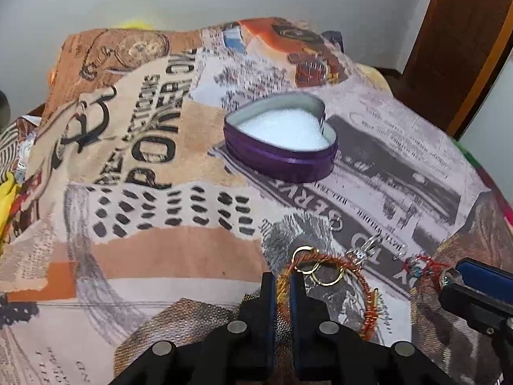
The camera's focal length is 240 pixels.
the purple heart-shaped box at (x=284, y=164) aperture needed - 9.6 centimeters
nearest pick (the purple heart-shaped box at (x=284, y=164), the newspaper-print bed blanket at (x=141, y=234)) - the newspaper-print bed blanket
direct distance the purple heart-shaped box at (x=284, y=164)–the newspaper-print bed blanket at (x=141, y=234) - 11.6 centimeters
